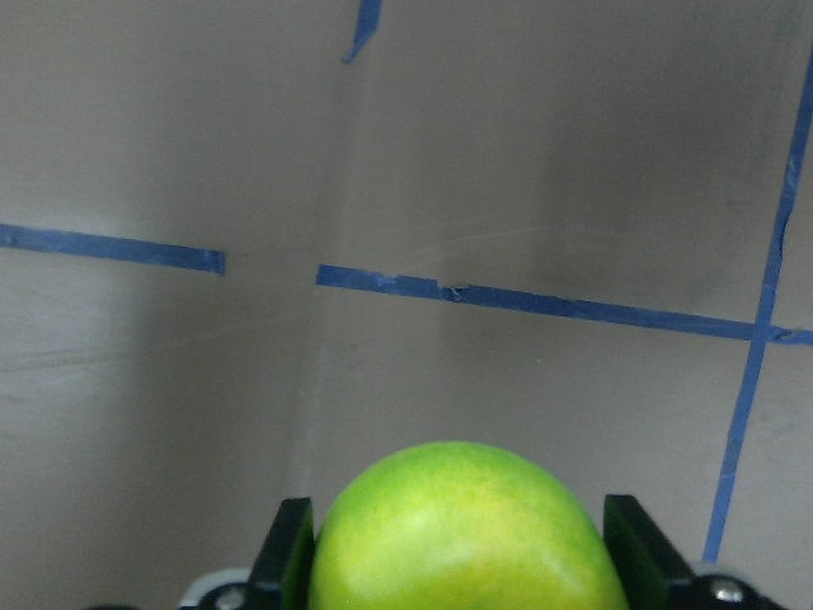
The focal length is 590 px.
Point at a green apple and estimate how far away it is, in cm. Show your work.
Position in the image: (447, 526)
Edge pixels: (323, 525), (593, 525)
Size in the image = 593 - 323 = 270 px
Real size ≈ 6.8 cm
Distance = focal length * real size / size in the image = 590 * 6.8 / 270 = 14.9 cm
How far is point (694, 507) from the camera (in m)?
0.346
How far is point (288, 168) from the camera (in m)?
0.277
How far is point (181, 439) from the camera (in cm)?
28.6
